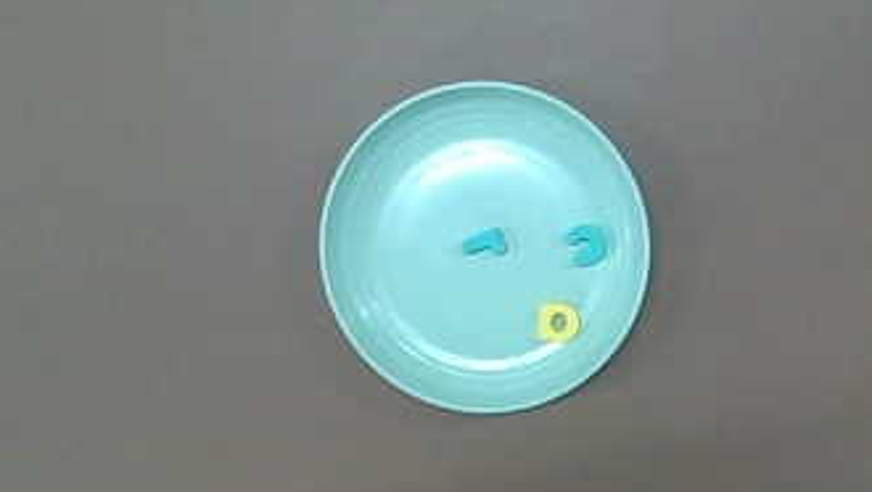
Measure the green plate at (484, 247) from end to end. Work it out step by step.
Physical size ≈ 19.7 cm
Endpoints: (484, 83), (484, 411)
Size in the image = 411 − 83 = 328 px
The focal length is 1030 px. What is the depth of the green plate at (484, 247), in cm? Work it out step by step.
Distance = focal length × physical size / size in the image = 1030 × 19.7 / 328 = 61.9 cm
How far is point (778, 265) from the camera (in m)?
0.637
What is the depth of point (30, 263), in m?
0.642
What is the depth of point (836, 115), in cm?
62.1
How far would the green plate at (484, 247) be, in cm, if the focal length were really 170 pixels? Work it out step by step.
Distance = focal length × physical size / size in the image = 170 × 19.7 / 328 = 10.2 cm
